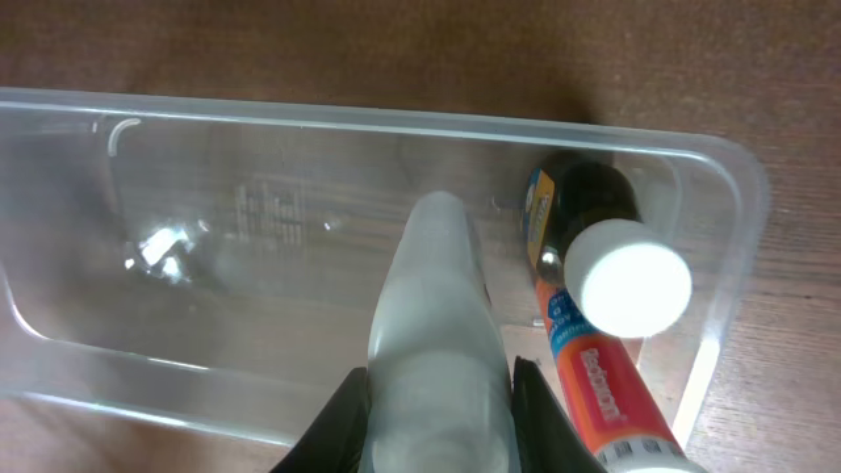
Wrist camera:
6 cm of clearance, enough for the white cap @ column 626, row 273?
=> yes
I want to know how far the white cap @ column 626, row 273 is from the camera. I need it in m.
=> 0.112
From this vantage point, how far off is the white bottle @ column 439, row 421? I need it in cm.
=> 7.5
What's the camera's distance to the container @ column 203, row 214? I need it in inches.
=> 10.2
